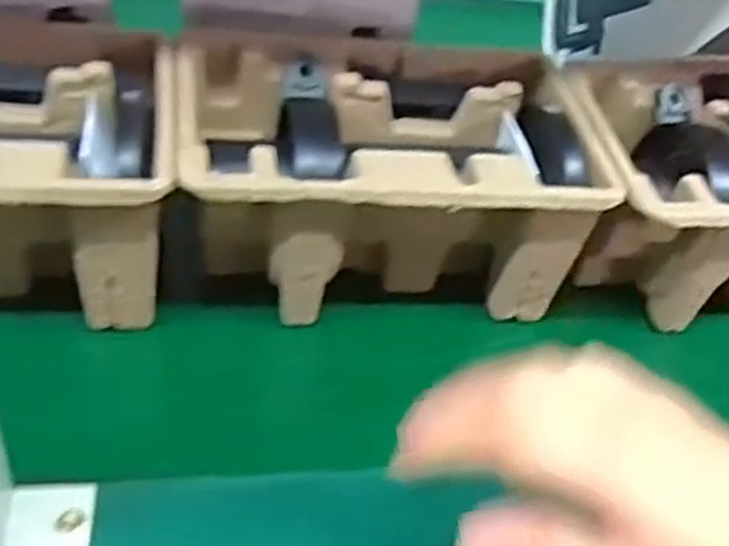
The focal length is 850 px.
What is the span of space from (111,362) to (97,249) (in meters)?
0.06

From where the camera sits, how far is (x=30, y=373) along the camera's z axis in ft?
1.37

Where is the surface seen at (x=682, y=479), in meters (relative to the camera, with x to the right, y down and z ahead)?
(0.108, 0.070, 0.288)

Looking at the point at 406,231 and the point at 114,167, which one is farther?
the point at 406,231

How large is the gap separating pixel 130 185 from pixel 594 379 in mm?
218

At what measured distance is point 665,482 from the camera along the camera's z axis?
0.943 feet

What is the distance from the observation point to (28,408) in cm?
41.1

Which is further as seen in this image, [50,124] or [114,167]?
[50,124]

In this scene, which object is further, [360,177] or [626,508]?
[360,177]

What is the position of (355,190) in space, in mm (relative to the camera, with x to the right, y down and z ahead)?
(-4, -39, 409)

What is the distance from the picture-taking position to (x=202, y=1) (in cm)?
53.9

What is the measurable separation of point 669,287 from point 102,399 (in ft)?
1.08

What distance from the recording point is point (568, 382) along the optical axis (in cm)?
31.2

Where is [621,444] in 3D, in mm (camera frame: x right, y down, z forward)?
(90, 60, 298)

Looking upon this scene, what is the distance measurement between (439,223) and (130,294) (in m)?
0.17

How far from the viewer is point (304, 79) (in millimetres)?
483

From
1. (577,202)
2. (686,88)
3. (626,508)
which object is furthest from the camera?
(686,88)

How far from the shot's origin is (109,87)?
455mm

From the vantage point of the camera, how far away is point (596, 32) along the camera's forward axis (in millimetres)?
621

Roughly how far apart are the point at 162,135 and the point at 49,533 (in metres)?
0.19

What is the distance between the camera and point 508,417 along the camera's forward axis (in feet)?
0.98

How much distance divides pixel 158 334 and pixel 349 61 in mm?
193

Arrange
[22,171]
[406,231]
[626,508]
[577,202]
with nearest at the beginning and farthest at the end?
[626,508]
[22,171]
[577,202]
[406,231]
